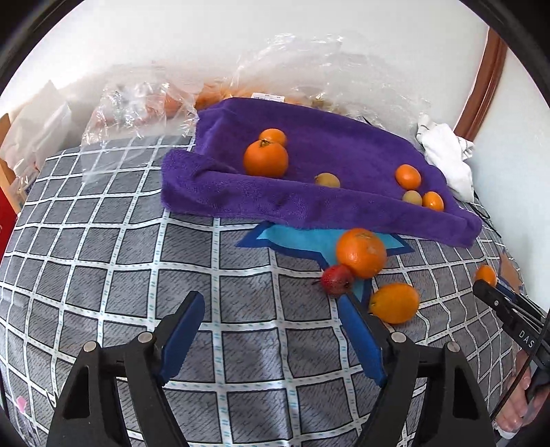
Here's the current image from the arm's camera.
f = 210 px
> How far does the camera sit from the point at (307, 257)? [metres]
0.164 metres
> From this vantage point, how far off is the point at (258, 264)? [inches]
5.9 inches
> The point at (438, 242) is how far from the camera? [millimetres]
206 millimetres
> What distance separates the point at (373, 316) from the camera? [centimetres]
8.4 centimetres
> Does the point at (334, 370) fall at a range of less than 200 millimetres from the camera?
yep
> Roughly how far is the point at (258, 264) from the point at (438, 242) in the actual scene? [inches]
9.0 inches
